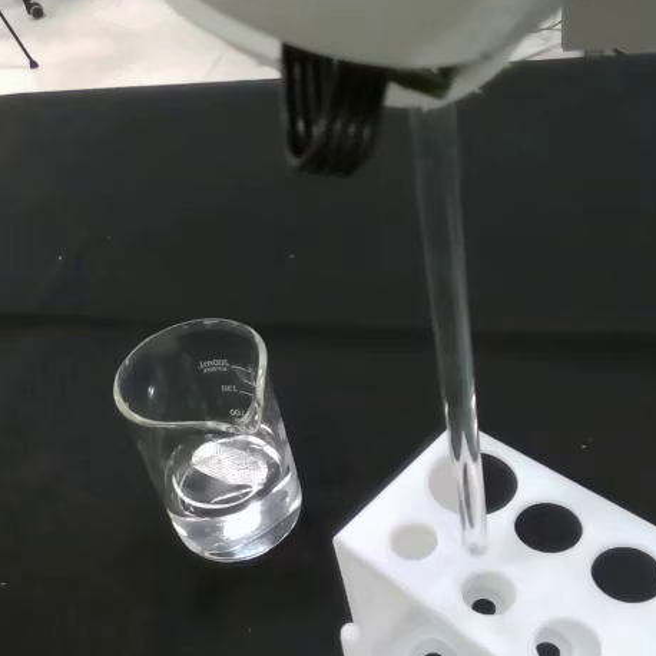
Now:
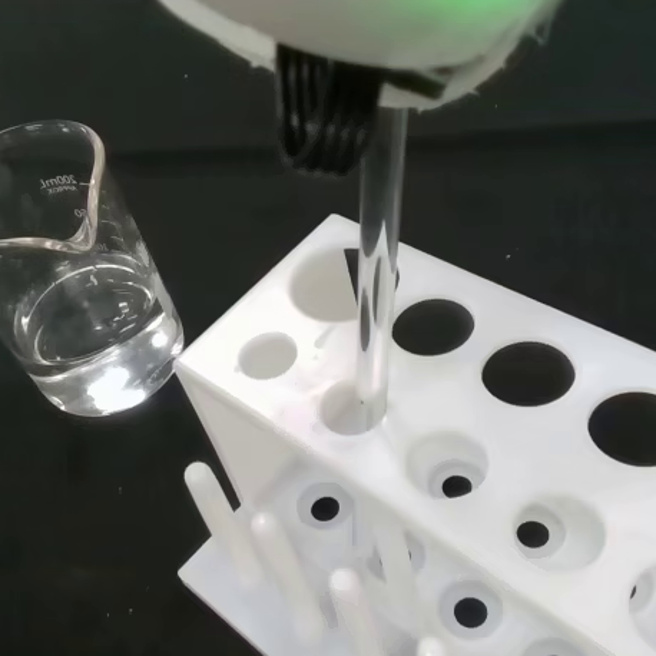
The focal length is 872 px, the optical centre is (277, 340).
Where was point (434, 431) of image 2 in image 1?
[553, 617]
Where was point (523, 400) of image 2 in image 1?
[622, 596]
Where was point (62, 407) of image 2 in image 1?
[195, 550]
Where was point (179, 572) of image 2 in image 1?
out of view
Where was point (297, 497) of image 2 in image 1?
[409, 650]
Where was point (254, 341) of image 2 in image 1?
[400, 525]
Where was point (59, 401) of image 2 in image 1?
[196, 546]
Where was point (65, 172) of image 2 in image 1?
[222, 357]
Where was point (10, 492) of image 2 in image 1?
[153, 623]
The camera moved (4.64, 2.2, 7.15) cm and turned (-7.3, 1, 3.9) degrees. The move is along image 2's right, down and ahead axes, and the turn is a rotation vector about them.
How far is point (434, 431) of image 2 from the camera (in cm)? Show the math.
In image 1: (553, 617)
Lens distortion: small
With the camera's turn undone = (553, 617) rotated by (7.3, -1, -3.9) degrees = (542, 480)
Shift in x = 542 - 434 = 108 px
Pixels from centre = 542 - 277 = 265 px
Depth = (focal length * move right - pixels from centre * move ahead) / shift = (872 * 4.64 - 265 * 7.15) / 108 = (4046.08 - 1894.75) / 108 = 2151.33 / 108 = 19.9 cm
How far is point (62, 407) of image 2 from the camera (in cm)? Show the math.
In image 1: (195, 550)
Lens distortion: small
With the camera's turn undone = (195, 550) rotated by (7.3, -1, -3.9) degrees = (192, 441)
Shift in x = 192 - 62 = 130 px
Pixels from centre = 192 - 277 = -85 px
Depth = (focal length * move right - pixels from centre * move ahead) / shift = (872 * 4.64 - (-85) * 7.15) / 130 = (4046.08 - (-607.75)) / 130 = 4653.83 / 130 = 35.8 cm
